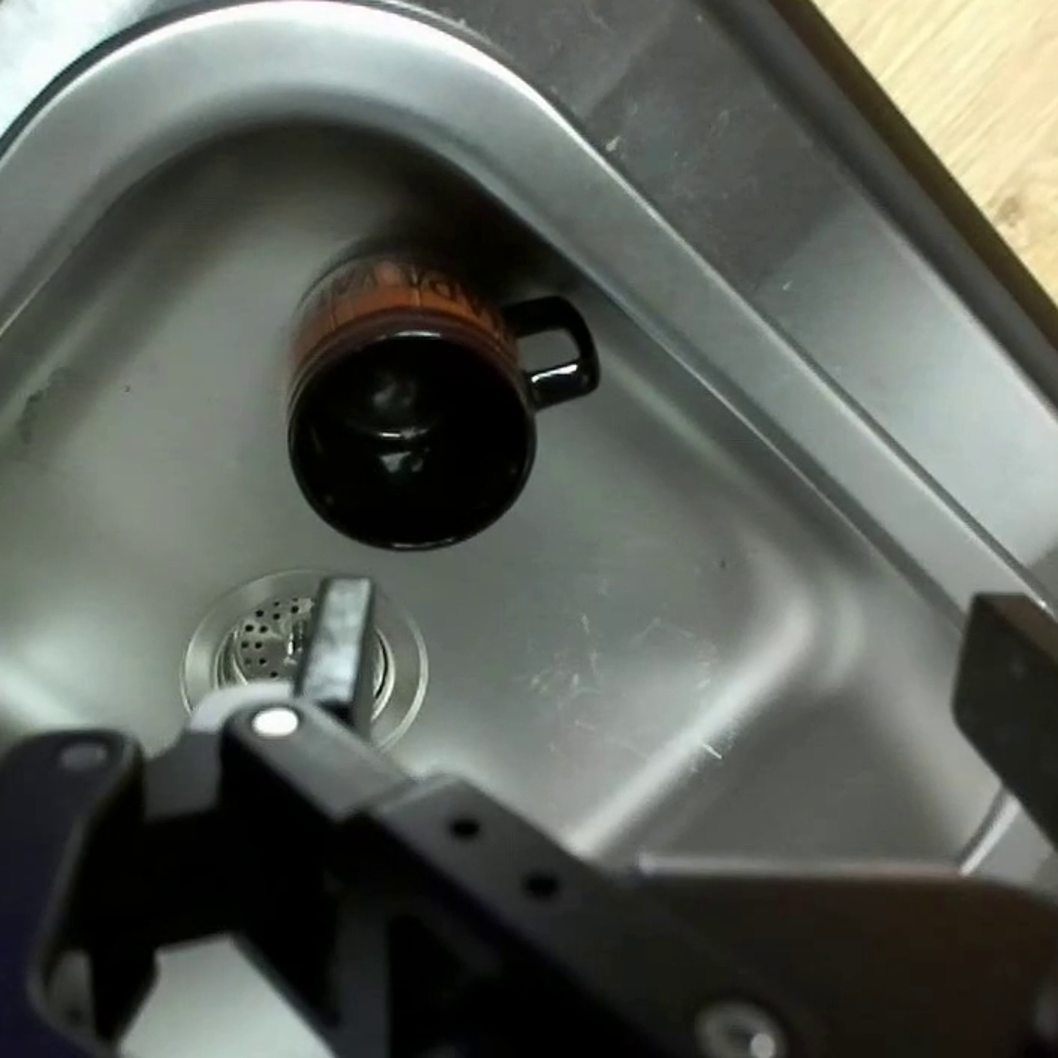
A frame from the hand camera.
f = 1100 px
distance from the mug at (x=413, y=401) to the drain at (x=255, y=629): 16.3 cm.
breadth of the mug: 9.3 cm.
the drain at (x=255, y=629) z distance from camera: 54.2 cm.
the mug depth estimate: 44.3 cm.
